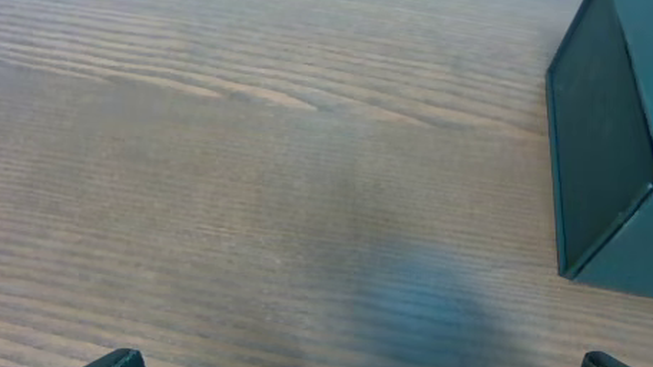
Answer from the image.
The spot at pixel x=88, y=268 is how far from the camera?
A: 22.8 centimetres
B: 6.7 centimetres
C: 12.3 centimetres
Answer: A
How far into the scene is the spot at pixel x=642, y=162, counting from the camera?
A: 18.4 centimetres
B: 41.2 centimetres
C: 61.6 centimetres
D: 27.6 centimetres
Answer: A
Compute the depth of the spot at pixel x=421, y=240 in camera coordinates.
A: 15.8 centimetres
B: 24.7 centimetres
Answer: B
